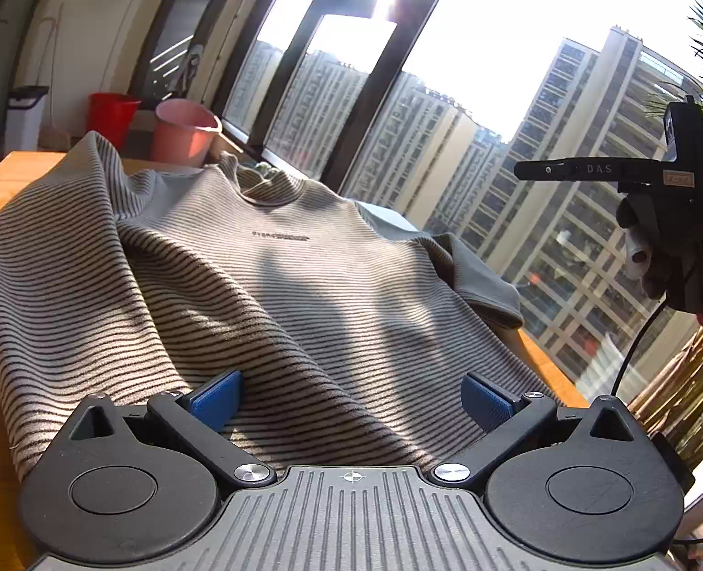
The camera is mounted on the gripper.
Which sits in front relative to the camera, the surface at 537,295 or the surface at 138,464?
the surface at 138,464
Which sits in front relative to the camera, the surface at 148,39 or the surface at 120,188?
the surface at 120,188
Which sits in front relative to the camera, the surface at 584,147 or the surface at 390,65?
the surface at 584,147
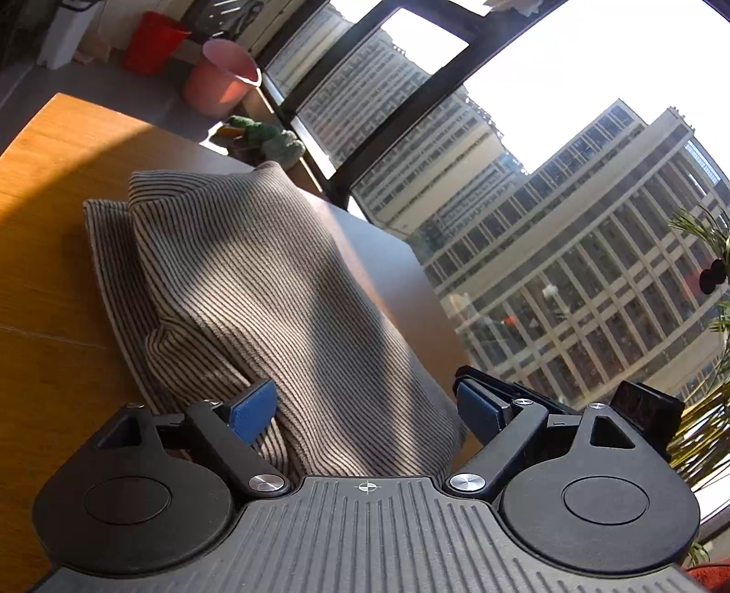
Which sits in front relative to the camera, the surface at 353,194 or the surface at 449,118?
the surface at 449,118
